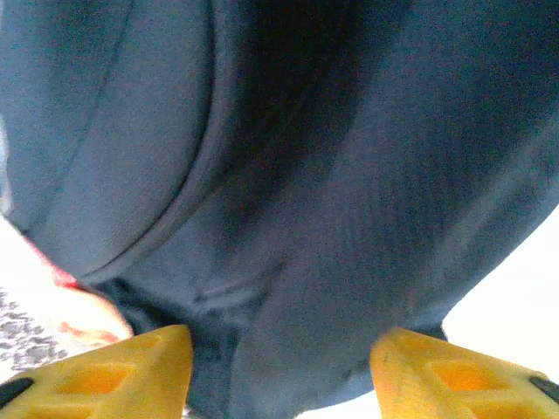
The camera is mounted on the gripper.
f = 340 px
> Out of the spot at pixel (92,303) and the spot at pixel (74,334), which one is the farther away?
the spot at pixel (74,334)
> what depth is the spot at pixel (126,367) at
70 mm
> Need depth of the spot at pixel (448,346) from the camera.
77 mm
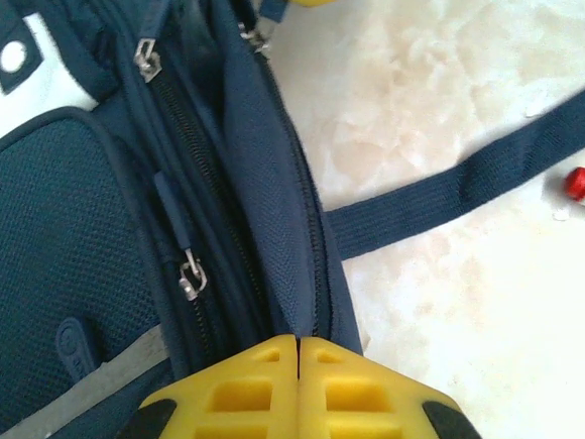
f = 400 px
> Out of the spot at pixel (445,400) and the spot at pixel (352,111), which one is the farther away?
the spot at pixel (352,111)
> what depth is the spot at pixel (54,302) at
142 mm
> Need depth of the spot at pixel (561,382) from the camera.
164 mm
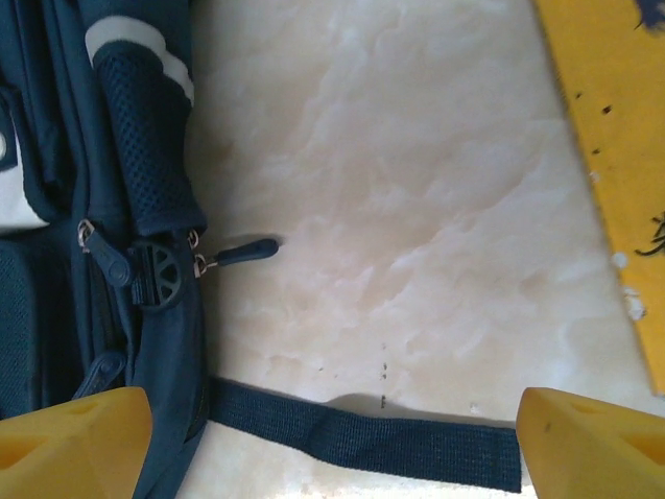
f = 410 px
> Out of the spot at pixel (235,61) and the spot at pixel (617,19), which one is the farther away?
the spot at pixel (235,61)
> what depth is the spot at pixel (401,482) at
183 mm
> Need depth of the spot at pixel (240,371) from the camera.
216 mm
